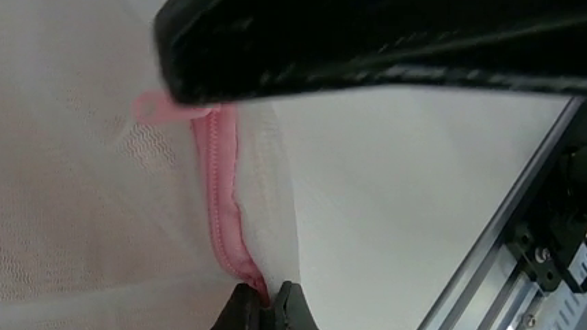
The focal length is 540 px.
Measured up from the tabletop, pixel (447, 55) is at 227 millimetres.
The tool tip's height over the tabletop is 139 millimetres.
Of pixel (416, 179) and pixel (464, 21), pixel (464, 21) is higher.
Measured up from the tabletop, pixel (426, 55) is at 226 millimetres.
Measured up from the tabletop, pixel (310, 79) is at 218 millimetres.
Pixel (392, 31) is 226 millimetres above the tabletop.
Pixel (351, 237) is 0 millimetres above the tabletop.
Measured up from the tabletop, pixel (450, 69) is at 226 millimetres.
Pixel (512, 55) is 231 millimetres above the tabletop.
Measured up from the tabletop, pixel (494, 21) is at 232 millimetres.
